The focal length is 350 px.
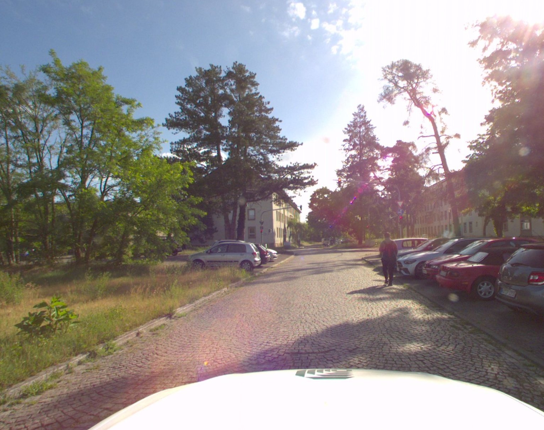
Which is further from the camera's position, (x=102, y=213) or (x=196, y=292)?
(x=102, y=213)

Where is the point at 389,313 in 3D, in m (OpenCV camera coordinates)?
(2.41, 1.97, 6.65)

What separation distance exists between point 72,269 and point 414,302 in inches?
572

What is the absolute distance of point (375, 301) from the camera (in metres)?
7.97

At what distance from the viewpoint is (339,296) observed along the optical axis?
888 centimetres

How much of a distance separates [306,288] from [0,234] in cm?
1333

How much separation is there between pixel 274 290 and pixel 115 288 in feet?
14.6

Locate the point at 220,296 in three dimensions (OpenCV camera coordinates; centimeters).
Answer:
(-145, 239, 1042)

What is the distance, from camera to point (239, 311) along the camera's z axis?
770cm

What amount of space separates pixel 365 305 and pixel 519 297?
3.09 m

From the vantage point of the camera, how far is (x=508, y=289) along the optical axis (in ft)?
18.8

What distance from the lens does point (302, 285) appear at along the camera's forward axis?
11112 mm

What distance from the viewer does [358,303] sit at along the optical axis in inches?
307

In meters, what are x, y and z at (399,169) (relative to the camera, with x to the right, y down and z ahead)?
(20.31, -7.04, 52.90)

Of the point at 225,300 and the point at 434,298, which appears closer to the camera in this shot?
the point at 434,298

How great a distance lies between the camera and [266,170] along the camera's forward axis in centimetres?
3701

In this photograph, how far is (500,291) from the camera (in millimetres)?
6006

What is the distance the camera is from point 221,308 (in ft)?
27.1

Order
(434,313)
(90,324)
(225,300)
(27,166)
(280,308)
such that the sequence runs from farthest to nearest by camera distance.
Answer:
(27,166) > (225,300) > (280,308) > (434,313) > (90,324)

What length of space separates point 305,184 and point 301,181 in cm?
130

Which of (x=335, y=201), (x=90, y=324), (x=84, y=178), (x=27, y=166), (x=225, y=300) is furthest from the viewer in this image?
(x=335, y=201)

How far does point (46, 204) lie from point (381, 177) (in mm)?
47207
